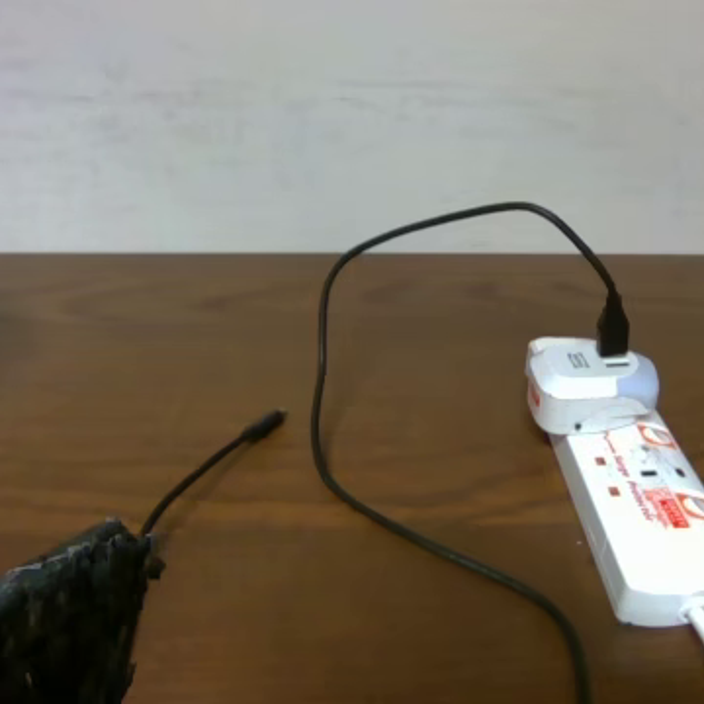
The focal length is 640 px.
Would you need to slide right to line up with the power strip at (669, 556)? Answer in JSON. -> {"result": true}
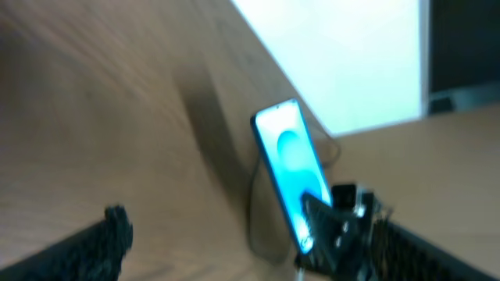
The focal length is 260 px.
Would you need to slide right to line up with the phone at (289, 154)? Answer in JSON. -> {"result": true}
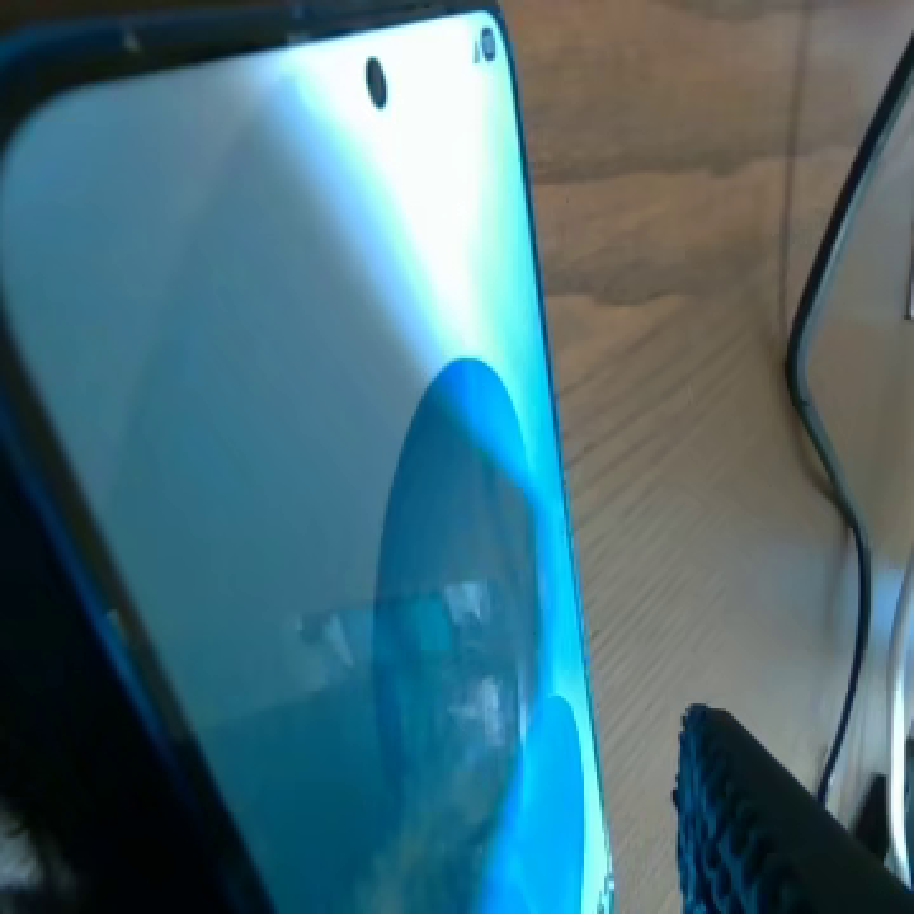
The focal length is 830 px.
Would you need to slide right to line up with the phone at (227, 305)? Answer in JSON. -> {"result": false}
